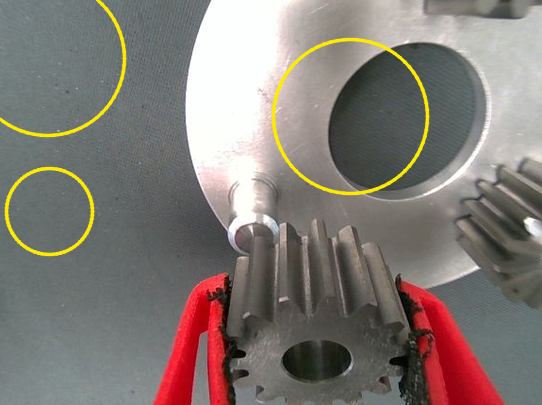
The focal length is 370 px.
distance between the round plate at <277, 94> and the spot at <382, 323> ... 7 cm.
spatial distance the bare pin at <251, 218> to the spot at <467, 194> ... 8 cm.
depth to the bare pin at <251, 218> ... 11 cm.
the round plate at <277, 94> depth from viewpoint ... 11 cm.
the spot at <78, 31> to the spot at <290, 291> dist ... 10 cm.
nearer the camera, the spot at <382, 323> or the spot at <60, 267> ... The spot at <382, 323>.
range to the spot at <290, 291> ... 7 cm.
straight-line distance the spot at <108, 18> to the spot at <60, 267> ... 9 cm.
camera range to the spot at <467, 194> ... 13 cm.
